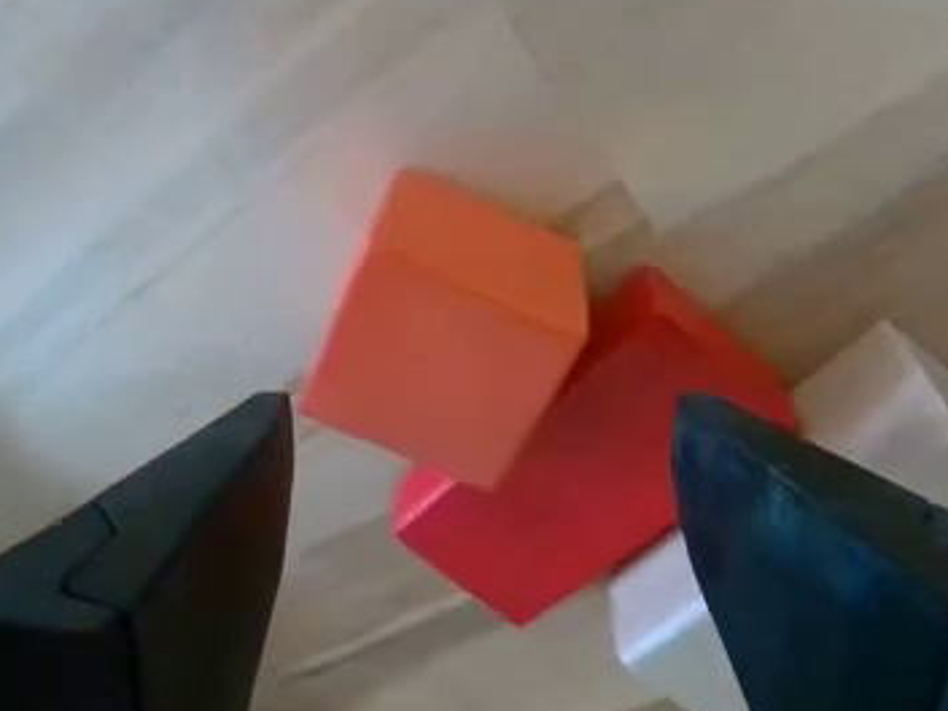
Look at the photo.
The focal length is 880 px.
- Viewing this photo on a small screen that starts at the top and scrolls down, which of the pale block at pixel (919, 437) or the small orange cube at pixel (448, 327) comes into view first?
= the small orange cube
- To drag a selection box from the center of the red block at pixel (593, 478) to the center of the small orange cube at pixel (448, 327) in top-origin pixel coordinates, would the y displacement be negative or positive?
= negative
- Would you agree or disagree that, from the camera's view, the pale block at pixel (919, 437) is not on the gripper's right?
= disagree
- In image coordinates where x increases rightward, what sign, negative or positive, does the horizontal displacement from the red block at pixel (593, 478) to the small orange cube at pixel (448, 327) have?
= negative
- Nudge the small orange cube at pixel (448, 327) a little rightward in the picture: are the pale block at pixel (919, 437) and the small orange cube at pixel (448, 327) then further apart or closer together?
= closer together
